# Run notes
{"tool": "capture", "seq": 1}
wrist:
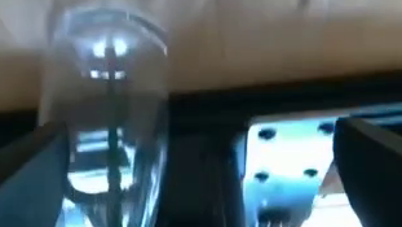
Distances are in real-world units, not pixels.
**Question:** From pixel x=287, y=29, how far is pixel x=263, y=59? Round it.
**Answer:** 0.02 m

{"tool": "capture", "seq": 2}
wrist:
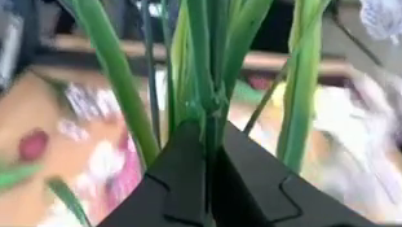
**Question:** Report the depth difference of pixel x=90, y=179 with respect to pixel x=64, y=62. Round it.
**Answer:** -0.32 m

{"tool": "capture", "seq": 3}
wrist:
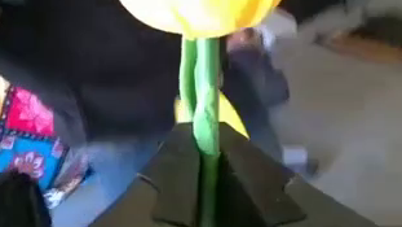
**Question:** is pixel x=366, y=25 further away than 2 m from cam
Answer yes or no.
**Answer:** yes

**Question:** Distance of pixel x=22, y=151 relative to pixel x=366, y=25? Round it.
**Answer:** 2.34 m

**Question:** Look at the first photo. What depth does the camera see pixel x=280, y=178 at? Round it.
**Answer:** 0.26 m

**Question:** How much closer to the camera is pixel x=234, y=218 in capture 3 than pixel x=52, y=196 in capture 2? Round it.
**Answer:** 0.47 m

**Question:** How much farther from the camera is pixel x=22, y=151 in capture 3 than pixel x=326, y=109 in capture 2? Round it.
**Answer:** 0.90 m

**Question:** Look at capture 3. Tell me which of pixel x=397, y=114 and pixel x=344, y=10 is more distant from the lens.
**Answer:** pixel x=344, y=10

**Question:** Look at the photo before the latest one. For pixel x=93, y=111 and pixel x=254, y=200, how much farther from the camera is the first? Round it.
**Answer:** 0.68 m

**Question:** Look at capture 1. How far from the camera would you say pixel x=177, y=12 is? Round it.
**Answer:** 0.18 m

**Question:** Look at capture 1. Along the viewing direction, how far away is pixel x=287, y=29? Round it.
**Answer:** 0.20 m

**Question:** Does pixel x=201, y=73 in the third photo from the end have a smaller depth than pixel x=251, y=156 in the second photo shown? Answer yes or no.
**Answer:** no

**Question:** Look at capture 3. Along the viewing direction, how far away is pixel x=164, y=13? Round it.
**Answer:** 0.08 m

